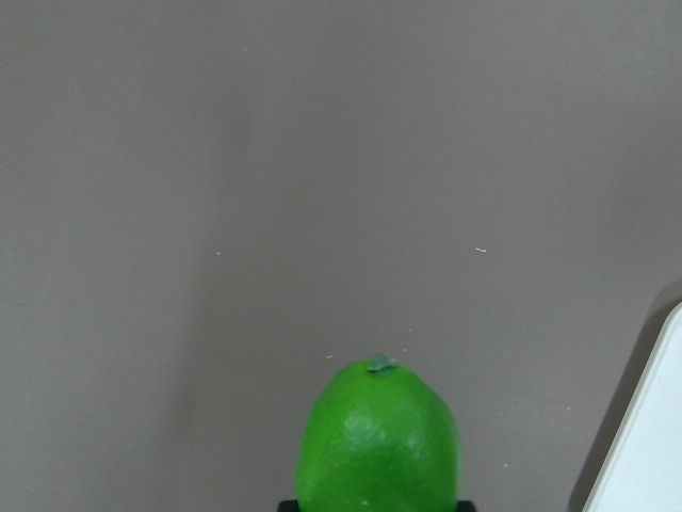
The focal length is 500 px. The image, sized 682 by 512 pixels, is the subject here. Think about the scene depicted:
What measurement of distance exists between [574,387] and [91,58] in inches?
15.41

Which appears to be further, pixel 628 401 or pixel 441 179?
pixel 628 401

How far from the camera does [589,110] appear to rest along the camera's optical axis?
1.045 ft

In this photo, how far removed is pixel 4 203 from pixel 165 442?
196 millimetres

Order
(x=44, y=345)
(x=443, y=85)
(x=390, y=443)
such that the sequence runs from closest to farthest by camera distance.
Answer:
(x=390, y=443), (x=443, y=85), (x=44, y=345)

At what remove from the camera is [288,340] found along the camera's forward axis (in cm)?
33.7

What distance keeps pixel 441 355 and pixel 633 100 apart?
0.207 m

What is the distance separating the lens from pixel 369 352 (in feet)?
1.101

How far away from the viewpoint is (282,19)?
30.8cm

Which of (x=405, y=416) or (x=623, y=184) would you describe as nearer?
(x=405, y=416)

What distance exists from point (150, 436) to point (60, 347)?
88mm

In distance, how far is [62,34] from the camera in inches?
12.40

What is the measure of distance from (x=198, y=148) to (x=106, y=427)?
20.5cm

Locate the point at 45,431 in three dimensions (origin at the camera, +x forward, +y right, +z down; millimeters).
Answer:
(349, -209, 122)

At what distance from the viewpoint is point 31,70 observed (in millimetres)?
318

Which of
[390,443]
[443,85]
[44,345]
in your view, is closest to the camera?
[390,443]

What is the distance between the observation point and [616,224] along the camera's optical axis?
33.0 cm

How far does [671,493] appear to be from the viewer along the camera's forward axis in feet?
1.154

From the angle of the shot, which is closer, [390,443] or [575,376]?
[390,443]

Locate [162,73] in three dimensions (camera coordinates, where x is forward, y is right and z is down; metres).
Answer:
(0.317, -0.115, -0.119)

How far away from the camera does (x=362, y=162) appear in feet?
1.051

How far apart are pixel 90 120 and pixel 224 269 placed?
5.09 inches

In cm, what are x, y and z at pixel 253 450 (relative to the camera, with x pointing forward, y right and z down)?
(34.8, -6.2, 13.4)
